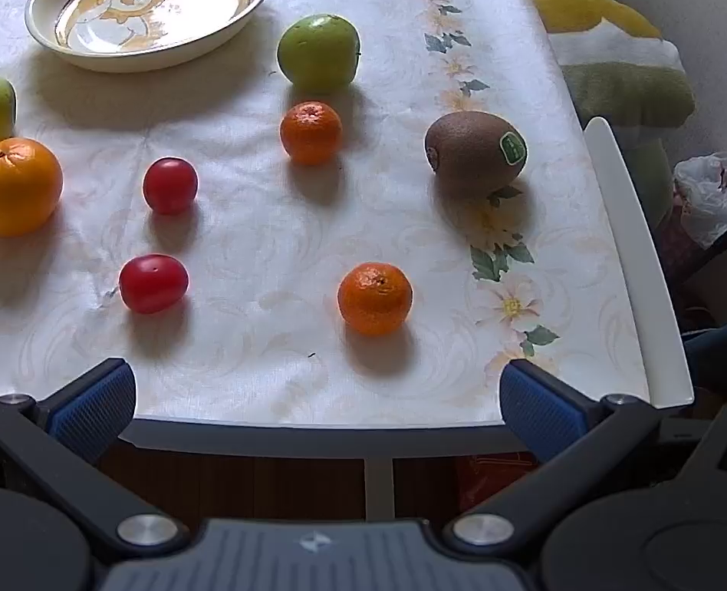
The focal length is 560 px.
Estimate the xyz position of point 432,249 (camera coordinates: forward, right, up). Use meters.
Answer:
(0.312, 0.038, 0.025)

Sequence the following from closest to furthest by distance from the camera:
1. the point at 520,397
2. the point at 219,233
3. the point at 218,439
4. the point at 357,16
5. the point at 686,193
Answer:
the point at 520,397, the point at 218,439, the point at 219,233, the point at 357,16, the point at 686,193

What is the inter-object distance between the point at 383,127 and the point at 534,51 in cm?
14.9

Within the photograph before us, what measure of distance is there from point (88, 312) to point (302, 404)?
0.119 metres

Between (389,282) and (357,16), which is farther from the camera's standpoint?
(357,16)

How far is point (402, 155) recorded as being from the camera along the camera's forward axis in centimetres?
34.3

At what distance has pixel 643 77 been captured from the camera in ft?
1.876

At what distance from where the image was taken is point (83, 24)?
370 millimetres

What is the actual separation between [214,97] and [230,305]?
0.505 ft

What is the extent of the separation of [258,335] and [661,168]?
2.056 ft

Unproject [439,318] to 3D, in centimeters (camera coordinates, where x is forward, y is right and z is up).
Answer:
(29.2, 3.9, -1.2)

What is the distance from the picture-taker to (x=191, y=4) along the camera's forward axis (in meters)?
0.390

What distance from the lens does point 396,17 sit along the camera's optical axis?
41.2 cm

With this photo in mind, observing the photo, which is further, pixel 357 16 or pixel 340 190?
pixel 357 16

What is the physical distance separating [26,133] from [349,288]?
0.804 ft

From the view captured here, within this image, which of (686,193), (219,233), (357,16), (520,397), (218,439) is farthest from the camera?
(686,193)

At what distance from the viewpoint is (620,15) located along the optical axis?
1.941 ft

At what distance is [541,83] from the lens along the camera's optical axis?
1.241ft

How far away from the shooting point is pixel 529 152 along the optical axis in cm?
34.9

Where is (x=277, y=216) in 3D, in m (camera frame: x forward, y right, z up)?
(0.312, -0.048, 0.044)

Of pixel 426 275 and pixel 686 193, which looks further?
pixel 686 193

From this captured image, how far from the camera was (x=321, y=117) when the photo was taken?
31.0 centimetres
